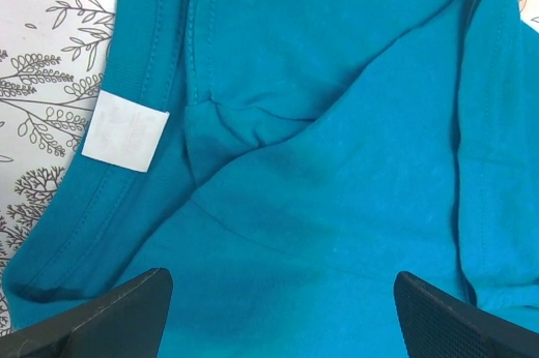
Query: Name the horizontal side of the gripper, as seen in the picture, where the teal t-shirt at [368, 130] is.
A) right
B) left
Result: A)
Query: Seen in this image, does the white label lie right or left of the gripper?
A) right
B) left
Result: B)
Query: So if the arm pushes the gripper 4 in forward, do the fingertips end up past the white label or not?
A) Yes
B) No
Result: A)
